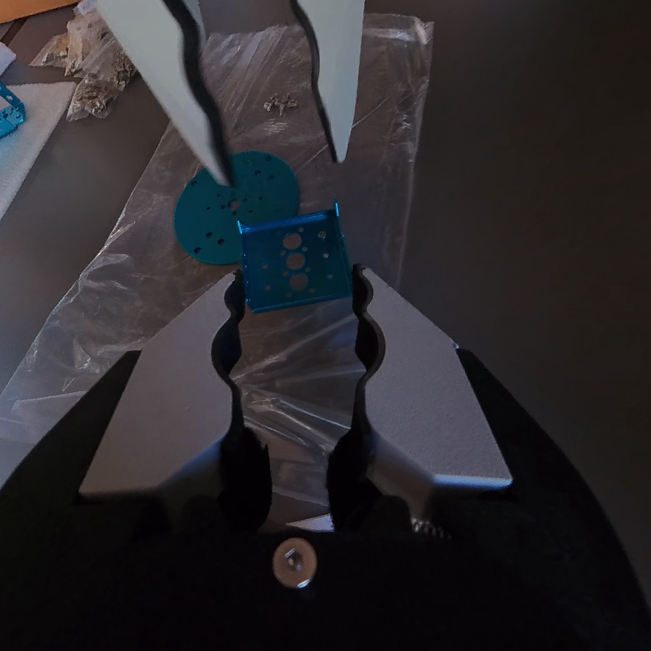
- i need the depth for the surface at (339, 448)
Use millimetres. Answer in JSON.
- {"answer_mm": 159}
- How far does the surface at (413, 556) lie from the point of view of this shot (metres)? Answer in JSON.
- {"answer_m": 0.053}
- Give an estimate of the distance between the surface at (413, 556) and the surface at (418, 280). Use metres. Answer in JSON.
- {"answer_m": 0.140}
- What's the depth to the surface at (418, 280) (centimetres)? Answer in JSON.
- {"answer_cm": 17.8}
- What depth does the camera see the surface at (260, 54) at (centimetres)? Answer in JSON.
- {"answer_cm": 25.6}
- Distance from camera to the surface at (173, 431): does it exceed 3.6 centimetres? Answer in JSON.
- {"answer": true}
